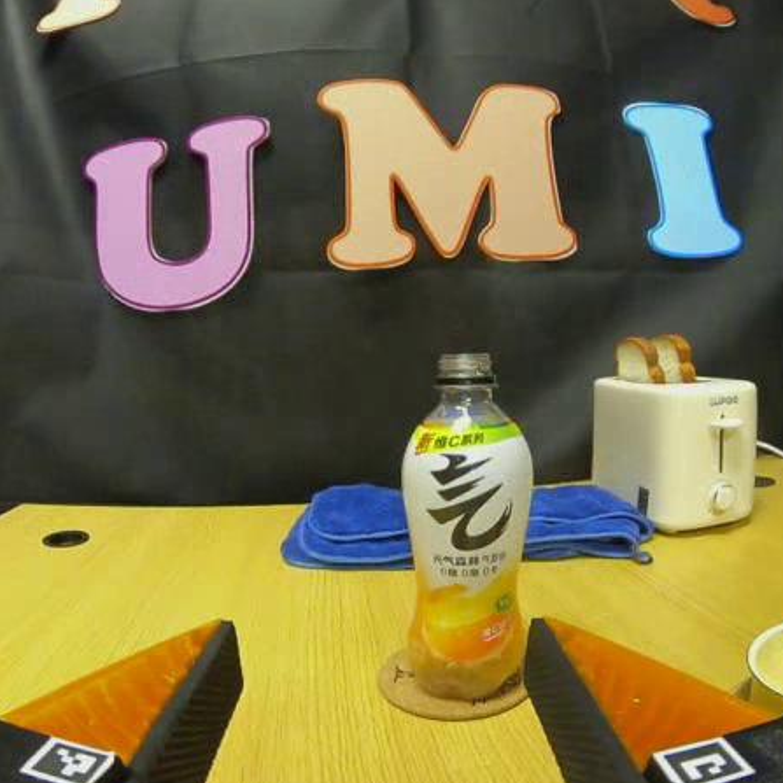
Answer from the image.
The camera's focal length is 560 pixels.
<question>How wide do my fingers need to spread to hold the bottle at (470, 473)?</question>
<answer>~2.1 inches.</answer>
